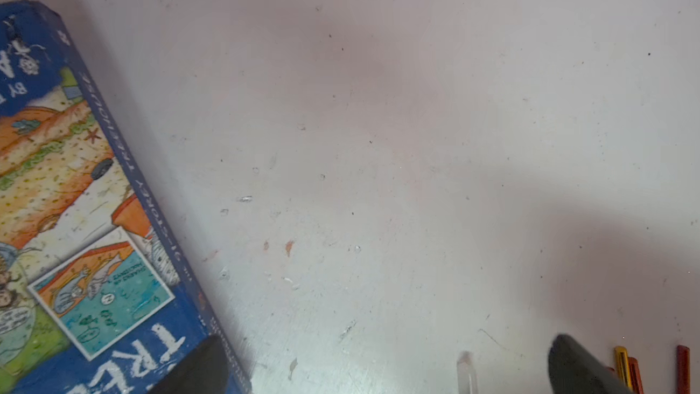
<question>How far is the book at 7,227 laterally from where the fingertips are? Round it.</question>
<answer>0.15 m to the left</answer>
<question>Quick check: fingertips to the book at 7,227, along the approach axis, how far? Round it.</question>
<answer>approximately 0.05 m</answer>
